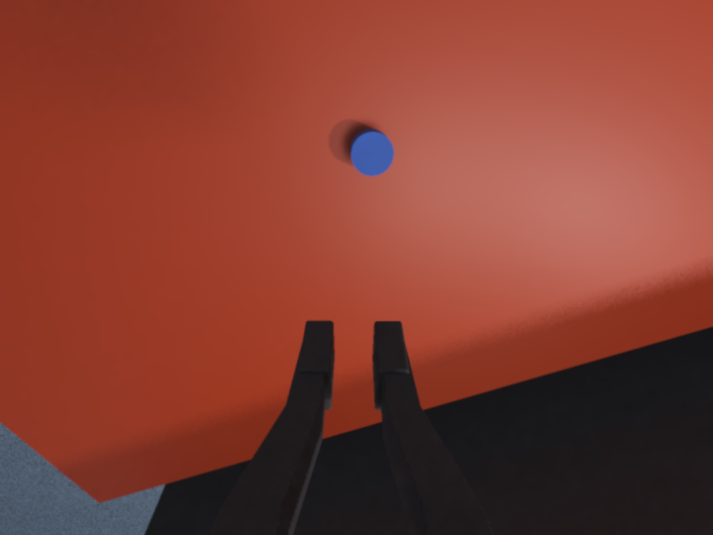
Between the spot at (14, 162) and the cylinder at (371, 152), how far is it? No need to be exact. Approximately 34 centimetres.
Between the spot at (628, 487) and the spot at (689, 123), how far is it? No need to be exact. Approximately 46 centimetres.
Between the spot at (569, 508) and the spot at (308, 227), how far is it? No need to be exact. Approximately 51 centimetres.
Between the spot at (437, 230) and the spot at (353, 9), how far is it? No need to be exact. Approximately 22 centimetres.
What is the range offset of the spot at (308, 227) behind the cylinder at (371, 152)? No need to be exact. Approximately 5 centimetres.
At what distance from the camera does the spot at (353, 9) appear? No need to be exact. Approximately 31 centimetres.
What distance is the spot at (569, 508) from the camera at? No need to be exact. Approximately 48 centimetres.
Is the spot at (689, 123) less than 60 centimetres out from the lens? Yes.
